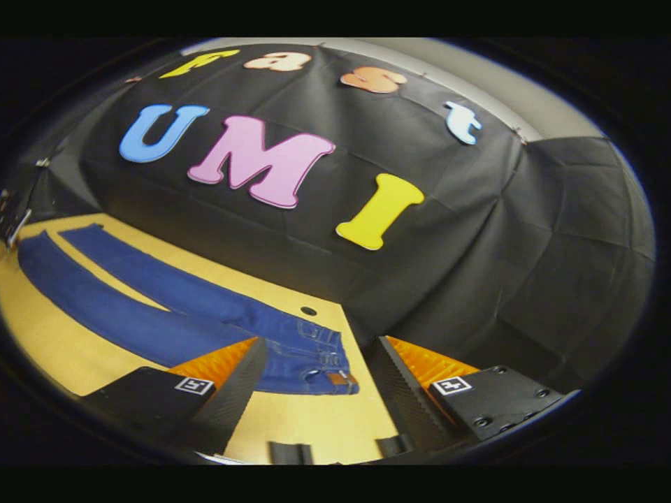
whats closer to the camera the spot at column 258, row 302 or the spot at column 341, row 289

The spot at column 258, row 302

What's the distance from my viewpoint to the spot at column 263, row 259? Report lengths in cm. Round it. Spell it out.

Sixty-nine centimetres

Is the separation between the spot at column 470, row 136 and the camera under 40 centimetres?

No

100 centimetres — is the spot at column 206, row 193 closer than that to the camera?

Yes

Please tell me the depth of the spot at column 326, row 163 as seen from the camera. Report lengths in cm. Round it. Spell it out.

Fifty-eight centimetres

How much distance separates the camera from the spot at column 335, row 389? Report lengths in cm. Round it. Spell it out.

Thirty-eight centimetres

